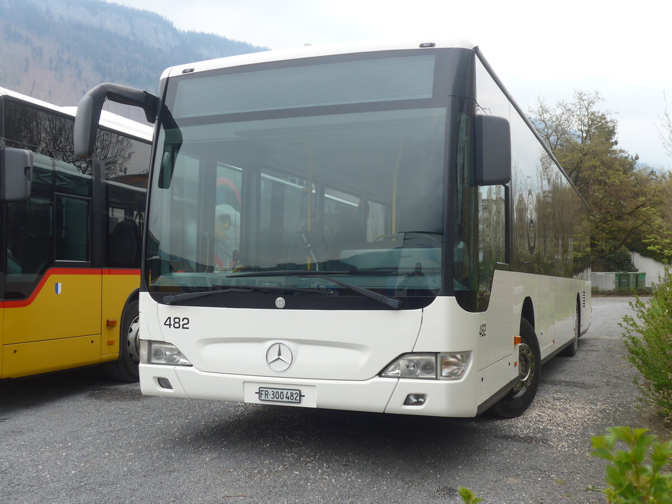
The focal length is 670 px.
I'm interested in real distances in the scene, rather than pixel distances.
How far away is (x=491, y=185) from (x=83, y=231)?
445 centimetres

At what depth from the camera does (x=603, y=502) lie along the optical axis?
13.1 feet

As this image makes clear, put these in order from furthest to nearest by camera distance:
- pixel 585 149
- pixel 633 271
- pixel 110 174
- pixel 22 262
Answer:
pixel 633 271, pixel 585 149, pixel 110 174, pixel 22 262

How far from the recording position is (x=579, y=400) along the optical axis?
23.8 ft

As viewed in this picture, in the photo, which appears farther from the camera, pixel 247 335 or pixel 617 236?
pixel 617 236

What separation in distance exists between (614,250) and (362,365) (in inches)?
1665

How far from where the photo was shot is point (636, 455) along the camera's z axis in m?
1.75

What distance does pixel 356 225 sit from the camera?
15.1 feet

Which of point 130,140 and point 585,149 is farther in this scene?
point 585,149

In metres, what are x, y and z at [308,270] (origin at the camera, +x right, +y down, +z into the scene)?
(-0.19, 0.13, 4.64)

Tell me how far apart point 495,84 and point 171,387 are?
369cm

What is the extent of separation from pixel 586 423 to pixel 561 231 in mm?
4129

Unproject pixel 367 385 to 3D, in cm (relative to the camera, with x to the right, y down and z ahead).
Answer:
(21, 88, 445)

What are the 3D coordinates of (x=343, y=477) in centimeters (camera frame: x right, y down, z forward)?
(5, 151, 450)

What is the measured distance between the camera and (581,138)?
143ft

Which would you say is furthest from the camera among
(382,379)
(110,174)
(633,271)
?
(633,271)

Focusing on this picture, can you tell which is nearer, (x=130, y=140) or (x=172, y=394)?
(x=172, y=394)

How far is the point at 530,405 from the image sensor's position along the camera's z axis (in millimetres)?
6793

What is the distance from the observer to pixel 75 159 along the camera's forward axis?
7.27m

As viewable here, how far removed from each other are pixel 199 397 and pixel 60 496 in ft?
3.78

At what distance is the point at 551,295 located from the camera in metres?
8.32

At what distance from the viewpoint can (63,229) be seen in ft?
22.8

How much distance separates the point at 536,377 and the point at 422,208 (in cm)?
305
